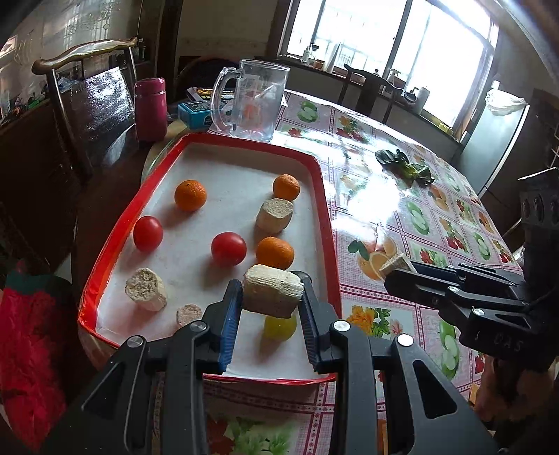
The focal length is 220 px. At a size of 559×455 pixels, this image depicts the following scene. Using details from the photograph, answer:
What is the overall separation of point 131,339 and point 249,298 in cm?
6.2

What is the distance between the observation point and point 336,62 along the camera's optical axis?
1245mm

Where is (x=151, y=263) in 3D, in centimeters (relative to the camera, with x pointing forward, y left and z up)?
(18.0, 11.0, -3.1)

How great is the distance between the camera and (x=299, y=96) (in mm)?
489

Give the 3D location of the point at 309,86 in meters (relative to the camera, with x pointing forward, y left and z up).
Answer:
(1.332, -0.303, 1.069)

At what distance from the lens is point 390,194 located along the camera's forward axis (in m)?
0.36

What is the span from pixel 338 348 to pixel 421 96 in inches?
77.94

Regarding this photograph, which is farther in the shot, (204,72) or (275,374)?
(204,72)

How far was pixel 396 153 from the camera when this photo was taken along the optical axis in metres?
0.47

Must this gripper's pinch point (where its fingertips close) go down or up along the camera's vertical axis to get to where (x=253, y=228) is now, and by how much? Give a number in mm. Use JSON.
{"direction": "up", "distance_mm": 37}

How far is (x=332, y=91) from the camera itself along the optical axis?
130.4 cm

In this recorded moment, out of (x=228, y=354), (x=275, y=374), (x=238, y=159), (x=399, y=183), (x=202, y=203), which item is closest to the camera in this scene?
(x=228, y=354)

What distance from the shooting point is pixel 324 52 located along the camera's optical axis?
1.18 m

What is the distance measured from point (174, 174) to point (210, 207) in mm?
80

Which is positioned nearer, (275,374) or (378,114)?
(275,374)

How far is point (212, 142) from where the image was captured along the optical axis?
30.9cm

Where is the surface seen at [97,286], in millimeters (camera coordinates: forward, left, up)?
(134, 143, -48)

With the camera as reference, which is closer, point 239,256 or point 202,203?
point 239,256

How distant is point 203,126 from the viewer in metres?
0.38

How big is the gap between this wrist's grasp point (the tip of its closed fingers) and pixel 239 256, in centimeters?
6.2

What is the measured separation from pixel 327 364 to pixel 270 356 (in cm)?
10.4

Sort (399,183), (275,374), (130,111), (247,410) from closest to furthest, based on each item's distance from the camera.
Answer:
(247,410) < (275,374) < (399,183) < (130,111)

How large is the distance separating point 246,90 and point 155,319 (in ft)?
1.04

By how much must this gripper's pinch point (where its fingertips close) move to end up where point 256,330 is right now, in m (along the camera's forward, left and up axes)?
(0.033, 0.010, -0.048)

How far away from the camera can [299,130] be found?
43.3 cm

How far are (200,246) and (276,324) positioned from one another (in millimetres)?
107

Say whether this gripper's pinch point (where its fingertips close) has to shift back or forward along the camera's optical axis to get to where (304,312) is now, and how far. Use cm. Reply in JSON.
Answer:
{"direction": "back", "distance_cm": 3.6}
